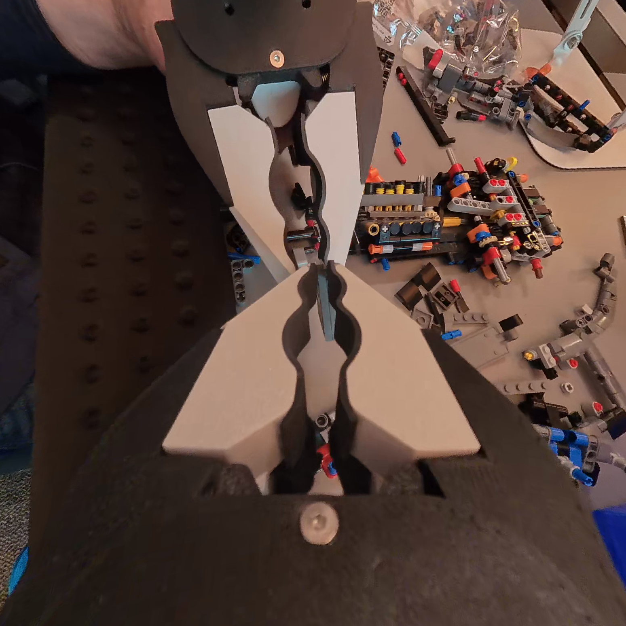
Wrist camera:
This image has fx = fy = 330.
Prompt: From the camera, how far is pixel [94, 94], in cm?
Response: 22.1cm.

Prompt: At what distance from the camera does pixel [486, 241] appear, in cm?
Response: 23.5cm.

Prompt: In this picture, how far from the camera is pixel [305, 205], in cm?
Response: 24.3cm.

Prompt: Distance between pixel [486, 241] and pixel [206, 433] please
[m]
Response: 0.239m.

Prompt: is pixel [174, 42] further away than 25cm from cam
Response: No.

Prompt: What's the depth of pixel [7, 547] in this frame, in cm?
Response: 72.1cm.

